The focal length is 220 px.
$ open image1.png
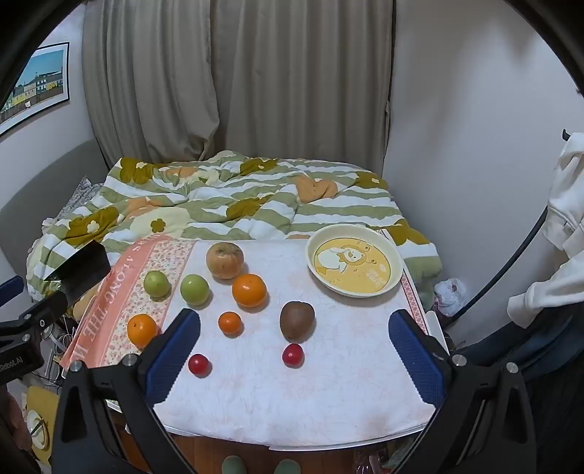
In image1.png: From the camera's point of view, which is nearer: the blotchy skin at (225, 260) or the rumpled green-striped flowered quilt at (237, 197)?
the blotchy skin

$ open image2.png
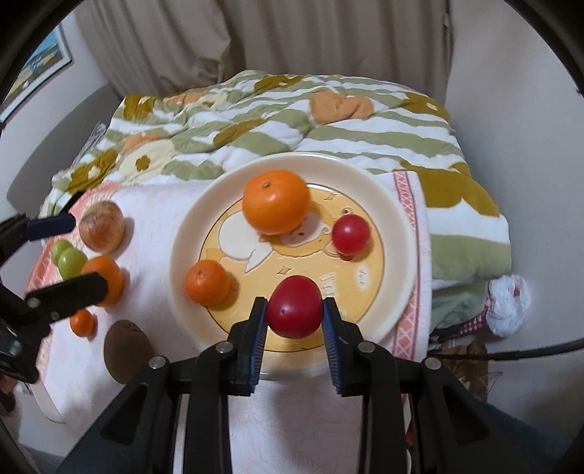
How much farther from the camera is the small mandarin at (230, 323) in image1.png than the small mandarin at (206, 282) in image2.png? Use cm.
16.8 cm

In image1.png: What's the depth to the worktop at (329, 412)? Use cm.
around 24.6 cm

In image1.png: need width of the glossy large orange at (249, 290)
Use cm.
around 5.9 cm

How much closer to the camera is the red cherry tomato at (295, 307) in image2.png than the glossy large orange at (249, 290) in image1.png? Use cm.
24.7 cm

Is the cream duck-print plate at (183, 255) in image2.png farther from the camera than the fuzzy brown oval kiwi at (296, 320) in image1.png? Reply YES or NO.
NO

